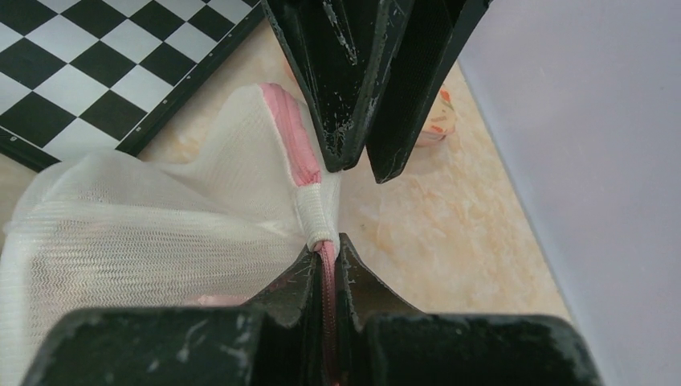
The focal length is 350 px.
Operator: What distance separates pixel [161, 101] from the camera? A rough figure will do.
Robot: 0.30 m
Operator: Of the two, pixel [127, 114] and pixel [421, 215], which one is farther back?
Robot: pixel [421, 215]
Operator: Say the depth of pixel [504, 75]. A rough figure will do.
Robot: 0.52 m
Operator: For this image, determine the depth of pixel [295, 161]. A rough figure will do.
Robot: 0.15 m
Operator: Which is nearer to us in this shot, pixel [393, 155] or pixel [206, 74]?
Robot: pixel [393, 155]
